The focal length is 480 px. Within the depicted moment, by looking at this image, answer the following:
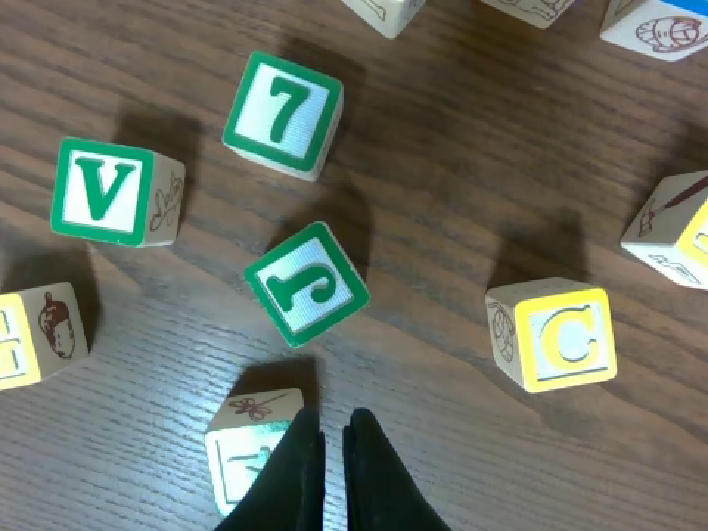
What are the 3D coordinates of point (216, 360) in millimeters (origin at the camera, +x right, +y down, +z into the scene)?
(-53, 36, 180)

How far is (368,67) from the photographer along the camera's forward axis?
0.174m

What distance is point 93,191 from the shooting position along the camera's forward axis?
5.67 inches

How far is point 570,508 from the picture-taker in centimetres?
18.9

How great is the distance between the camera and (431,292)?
18.1 centimetres

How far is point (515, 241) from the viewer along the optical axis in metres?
0.180

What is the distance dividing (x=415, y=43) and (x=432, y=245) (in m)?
0.073

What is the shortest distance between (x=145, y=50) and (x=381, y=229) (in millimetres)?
108

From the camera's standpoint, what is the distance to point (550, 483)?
18.8 cm

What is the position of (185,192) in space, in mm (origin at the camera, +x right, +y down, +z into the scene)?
(-63, -27, 175)

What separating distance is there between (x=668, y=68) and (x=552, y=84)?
4.2 centimetres

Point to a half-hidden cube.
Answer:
(251,444)

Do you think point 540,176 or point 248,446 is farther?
point 540,176

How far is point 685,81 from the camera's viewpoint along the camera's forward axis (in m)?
0.178

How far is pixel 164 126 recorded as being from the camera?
17.3 cm

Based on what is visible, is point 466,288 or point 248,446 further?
point 466,288

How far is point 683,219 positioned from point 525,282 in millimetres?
52
